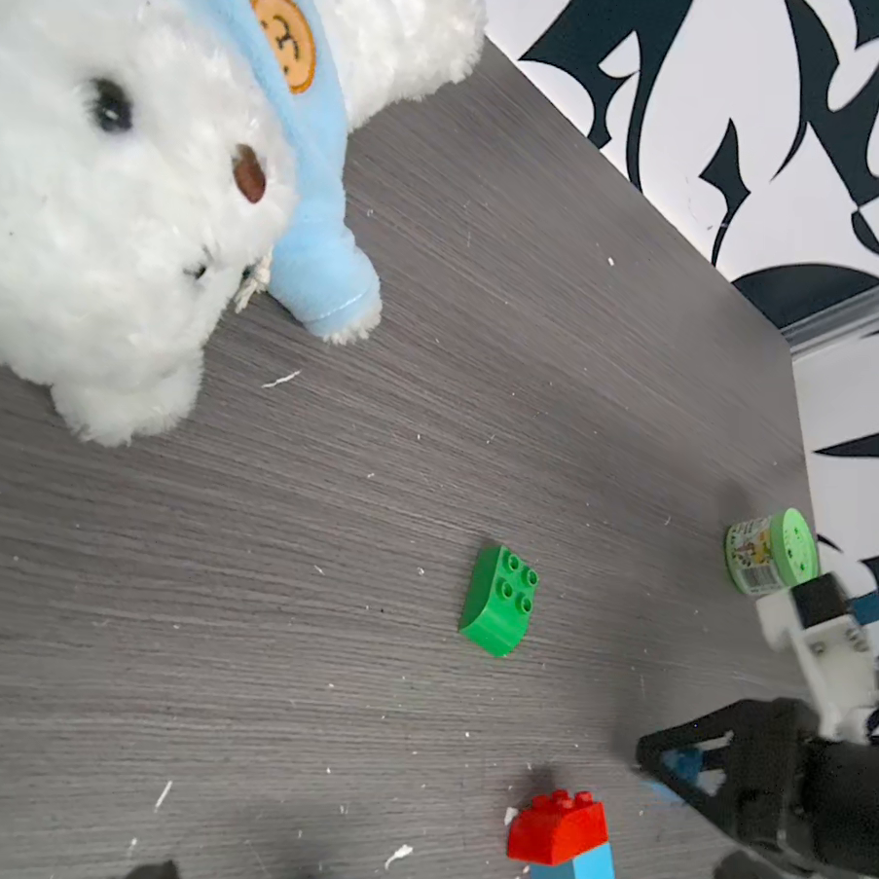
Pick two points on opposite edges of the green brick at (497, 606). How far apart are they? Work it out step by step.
Actual size ≈ 5.2 cm
Edge pixels: (484, 649), (514, 553)
Size in the image = √((514 - 484)² + (649 - 553)²) = 101 px
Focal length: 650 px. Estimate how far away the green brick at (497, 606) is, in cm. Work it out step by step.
Distance = focal length × actual size / size in the image = 650 × 5.2 / 101 = 33.5 cm
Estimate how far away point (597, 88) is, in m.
0.58
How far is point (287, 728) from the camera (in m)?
0.28
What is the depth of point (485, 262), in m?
0.44
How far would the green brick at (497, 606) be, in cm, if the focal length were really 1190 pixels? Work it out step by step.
Distance = focal length × actual size / size in the image = 1190 × 5.2 / 101 = 61.3 cm
